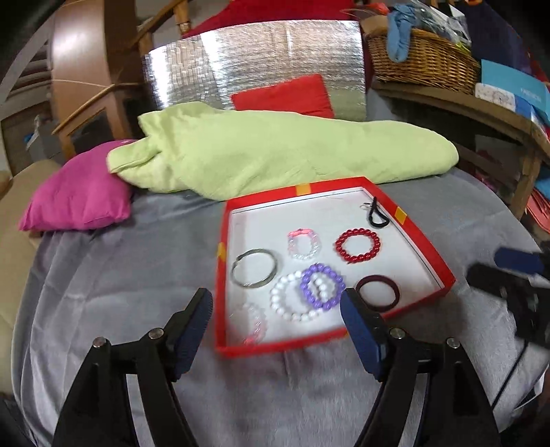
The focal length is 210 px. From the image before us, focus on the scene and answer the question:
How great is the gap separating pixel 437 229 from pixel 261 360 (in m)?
0.333

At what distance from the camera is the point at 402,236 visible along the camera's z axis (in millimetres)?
273

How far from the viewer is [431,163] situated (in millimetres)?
379

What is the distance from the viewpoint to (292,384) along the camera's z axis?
0.161m

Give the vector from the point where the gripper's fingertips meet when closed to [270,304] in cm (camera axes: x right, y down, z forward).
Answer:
(-0.4, 4.3, 10.2)

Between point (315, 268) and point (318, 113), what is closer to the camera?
point (315, 268)

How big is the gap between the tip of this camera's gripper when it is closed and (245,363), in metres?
0.110

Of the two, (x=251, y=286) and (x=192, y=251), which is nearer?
(x=251, y=286)

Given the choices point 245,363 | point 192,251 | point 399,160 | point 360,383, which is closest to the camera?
point 360,383

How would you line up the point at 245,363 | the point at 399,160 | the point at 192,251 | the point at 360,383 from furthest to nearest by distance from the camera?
the point at 399,160
the point at 192,251
the point at 245,363
the point at 360,383

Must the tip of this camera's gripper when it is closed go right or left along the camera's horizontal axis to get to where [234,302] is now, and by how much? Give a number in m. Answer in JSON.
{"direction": "left", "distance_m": 0.048}

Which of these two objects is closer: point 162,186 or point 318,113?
point 162,186

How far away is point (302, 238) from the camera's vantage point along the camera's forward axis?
1.001 ft

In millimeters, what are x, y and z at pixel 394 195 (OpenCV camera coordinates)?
(241, -82, 369)

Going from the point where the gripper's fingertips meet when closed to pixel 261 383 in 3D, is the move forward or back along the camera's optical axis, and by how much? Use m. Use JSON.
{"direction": "forward", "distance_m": 0.034}

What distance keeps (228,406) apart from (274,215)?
29.2 cm

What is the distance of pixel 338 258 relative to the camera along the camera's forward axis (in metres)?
0.264

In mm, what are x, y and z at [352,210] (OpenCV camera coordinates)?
(131, -43, 338)

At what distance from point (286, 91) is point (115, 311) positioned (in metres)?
0.940

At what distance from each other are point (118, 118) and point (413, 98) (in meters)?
1.169

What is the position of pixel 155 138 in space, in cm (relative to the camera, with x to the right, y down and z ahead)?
(-26.3, -21.4, 37.4)

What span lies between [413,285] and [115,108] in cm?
104.0

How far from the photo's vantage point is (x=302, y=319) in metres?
0.206

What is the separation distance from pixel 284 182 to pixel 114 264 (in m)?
0.386

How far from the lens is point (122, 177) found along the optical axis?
1.290 ft

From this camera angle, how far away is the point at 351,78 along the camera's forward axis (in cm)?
73.0

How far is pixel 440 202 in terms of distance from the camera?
1.098ft
